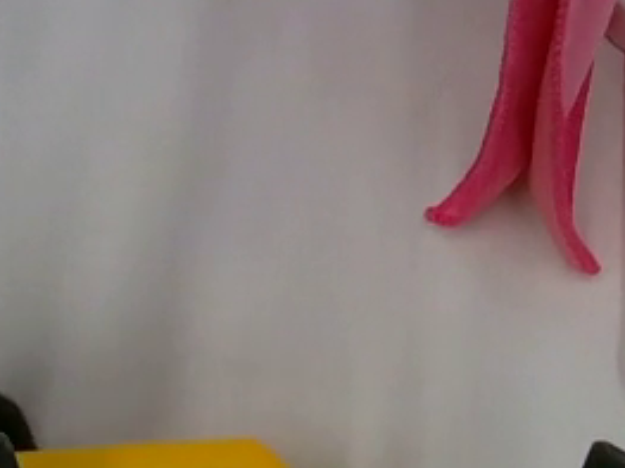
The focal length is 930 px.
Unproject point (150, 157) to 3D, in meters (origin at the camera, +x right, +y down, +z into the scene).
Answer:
(-0.079, -0.036, 0.461)

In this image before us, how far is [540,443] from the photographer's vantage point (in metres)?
0.34

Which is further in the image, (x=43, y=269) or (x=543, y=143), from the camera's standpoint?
(x=43, y=269)

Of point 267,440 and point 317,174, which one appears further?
point 317,174

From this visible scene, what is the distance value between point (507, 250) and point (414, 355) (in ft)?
0.19

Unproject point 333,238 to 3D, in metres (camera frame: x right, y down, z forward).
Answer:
(0.009, 0.003, 0.407)

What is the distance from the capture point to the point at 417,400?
35.9cm

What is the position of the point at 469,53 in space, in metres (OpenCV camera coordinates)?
(0.072, -0.081, 0.437)

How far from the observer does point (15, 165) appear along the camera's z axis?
0.48m

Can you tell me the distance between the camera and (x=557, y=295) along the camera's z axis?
0.36 m

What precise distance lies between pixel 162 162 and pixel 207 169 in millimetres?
26

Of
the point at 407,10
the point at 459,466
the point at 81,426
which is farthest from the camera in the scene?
the point at 407,10

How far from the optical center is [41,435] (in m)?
0.40

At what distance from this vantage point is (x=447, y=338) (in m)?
0.37

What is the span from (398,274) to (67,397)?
0.507 ft

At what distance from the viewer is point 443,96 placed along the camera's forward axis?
0.43 meters

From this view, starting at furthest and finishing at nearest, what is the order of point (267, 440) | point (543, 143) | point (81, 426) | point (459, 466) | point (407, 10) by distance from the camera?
point (407, 10) > point (81, 426) > point (267, 440) > point (459, 466) > point (543, 143)

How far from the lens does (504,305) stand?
36.9 centimetres

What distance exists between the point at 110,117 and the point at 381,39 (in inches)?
5.56

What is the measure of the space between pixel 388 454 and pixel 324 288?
0.08m

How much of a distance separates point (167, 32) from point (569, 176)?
251 millimetres

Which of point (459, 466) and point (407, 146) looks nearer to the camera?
point (459, 466)

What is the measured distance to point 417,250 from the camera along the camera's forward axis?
39.3 cm
